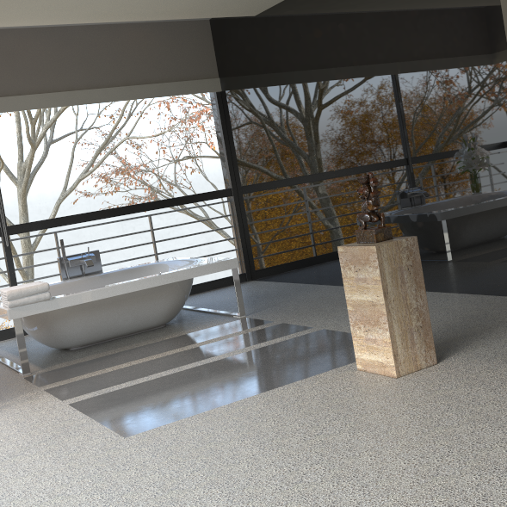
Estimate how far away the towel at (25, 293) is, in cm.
572.7
